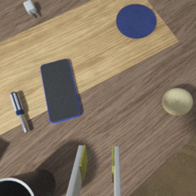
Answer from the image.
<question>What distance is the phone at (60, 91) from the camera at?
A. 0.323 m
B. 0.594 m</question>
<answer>A</answer>
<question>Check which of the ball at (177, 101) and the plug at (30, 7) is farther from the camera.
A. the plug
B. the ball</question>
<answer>A</answer>
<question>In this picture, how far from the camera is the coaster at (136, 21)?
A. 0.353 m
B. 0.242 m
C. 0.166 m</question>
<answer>A</answer>
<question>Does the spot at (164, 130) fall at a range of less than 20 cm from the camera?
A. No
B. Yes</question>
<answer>A</answer>
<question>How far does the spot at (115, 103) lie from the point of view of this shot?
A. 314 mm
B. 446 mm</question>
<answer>A</answer>
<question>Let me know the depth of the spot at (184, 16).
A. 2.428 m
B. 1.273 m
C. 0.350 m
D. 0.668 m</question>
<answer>C</answer>
